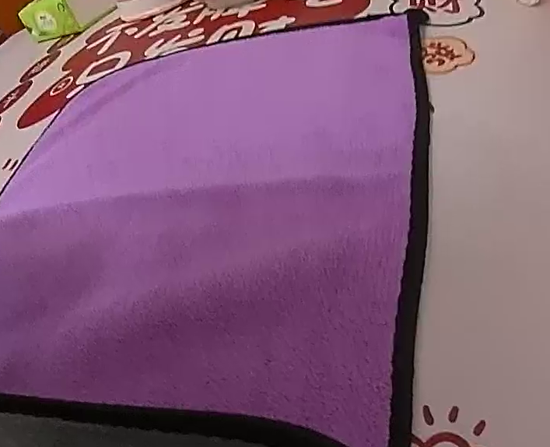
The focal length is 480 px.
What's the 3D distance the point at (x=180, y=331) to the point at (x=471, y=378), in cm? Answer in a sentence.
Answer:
The actual distance between the point at (x=180, y=331) and the point at (x=471, y=378) is close to 11 cm.
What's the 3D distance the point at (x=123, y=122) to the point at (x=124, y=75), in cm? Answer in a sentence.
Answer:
The actual distance between the point at (x=123, y=122) and the point at (x=124, y=75) is close to 8 cm.
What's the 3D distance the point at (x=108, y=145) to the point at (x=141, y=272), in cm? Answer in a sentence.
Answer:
The actual distance between the point at (x=108, y=145) and the point at (x=141, y=272) is close to 13 cm.
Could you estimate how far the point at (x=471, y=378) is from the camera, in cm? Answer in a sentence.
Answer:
The distance between the lens and the point at (x=471, y=378) is 15 cm.
